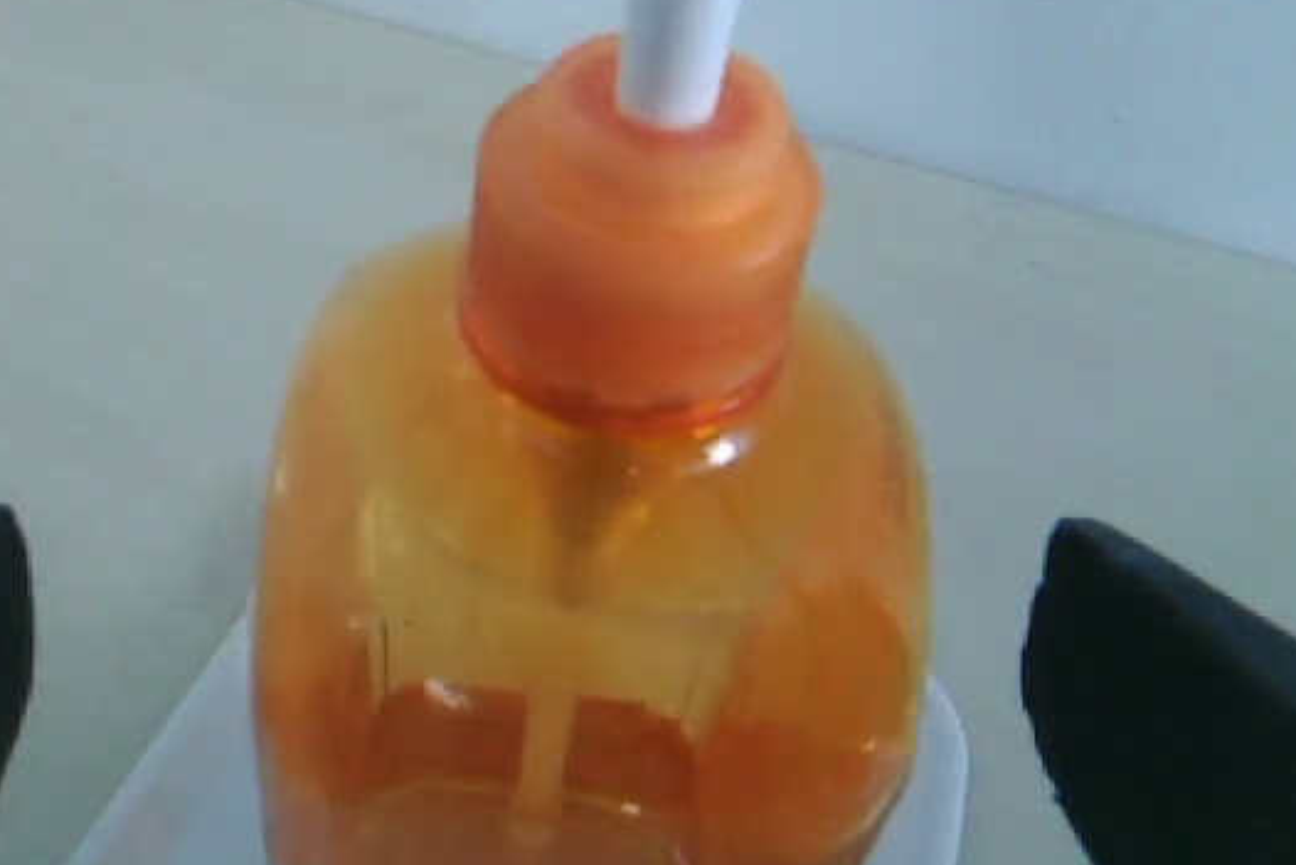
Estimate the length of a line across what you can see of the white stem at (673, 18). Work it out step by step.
Physical span ≈ 4.8 cm
Edge pixels: (628, 10), (733, 29)
Apparent span = √((733 - 628)² + (29 - 10)²) = 107 px
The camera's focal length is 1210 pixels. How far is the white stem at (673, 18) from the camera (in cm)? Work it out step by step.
Distance from the camera = focal length · physical span / apparent span = 1210 · 4.8 / 107 = 54.3 cm
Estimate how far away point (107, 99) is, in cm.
55.8
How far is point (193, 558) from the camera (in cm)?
36.7
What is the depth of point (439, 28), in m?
0.610
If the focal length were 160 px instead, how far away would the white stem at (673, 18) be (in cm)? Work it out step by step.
Distance from the camera = focal length · physical span / apparent span = 160 · 4.8 / 107 = 7.2 cm
